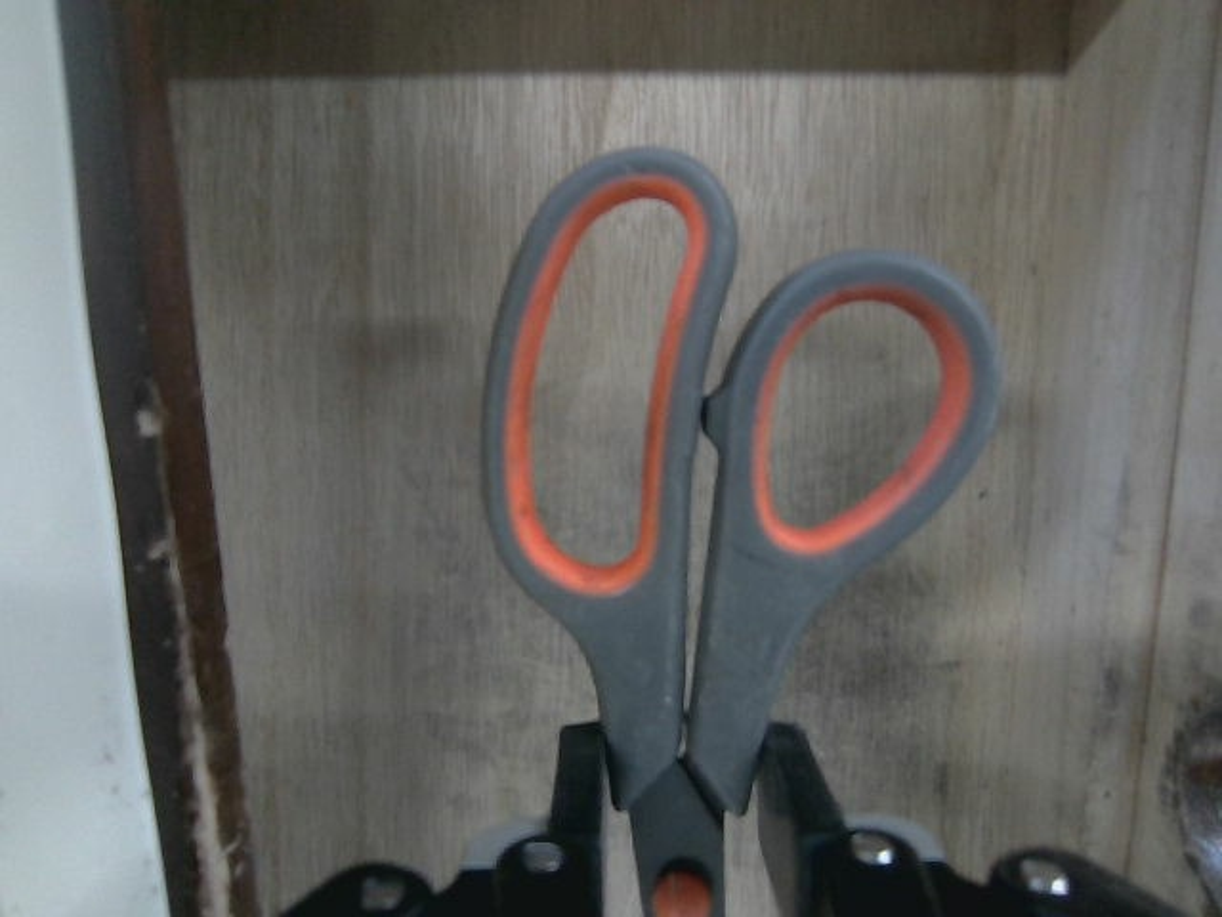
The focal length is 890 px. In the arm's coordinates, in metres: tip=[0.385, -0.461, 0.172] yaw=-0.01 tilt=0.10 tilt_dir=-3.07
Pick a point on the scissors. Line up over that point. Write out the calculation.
Scissors: at (680, 772)
Where the gripper would land: (680, 780)
Gap right in the image ≈ 0.001 m
Gap up in the image ≈ 0.009 m
Image right, in the arm's axes = (cos(yaw), sin(yaw)) = (cos(-0.01), sin(-0.01)) = (1.000, -0.010)
Image up, in the arm's axes = (-sin(yaw), cos(yaw)) = (0.010, 1.000)
Move = gap right × image right + gap up × image up = 0.001 × (1.000, -0.010) + 0.009 × (0.010, 1.000) = (0.001, 0.009) m
Target = tip + move = (0.385, -0.461) + (0.001, 0.009) = (0.386, -0.452) m
Length of the move = √(0.001² + 0.009²) = 0.009 m
Already lined up (within 0.02 m)? 0.009 < 0.02, so yes
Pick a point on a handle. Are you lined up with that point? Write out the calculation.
Handle: at (625, 606)
Where the gripper would land: (680, 780)
Gap right in the image ≈ -0.007 m
Gap up in the image ≈ 0.038 m
Image right, in the arm's axes = (cos(yaw), sin(yaw)) = (cos(-0.01), sin(-0.01)) = (1.000, -0.010)
Image up, in the arm's axes = (-sin(yaw), cos(yaw)) = (0.010, 1.000)
Move = gap right × image right + gap up × image up = -0.007 × (1.000, -0.010) + 0.038 × (0.010, 1.000) = (-0.007, 0.038) m
Target = tip + move = (0.385, -0.461) + (-0.007, 0.038) = (0.378, -0.423) m
Length of the move = √((-0.007)² + 0.038²) = 0.039 m
Lined up (within 0.02 m)? 0.039 ≥ 0.02, so no
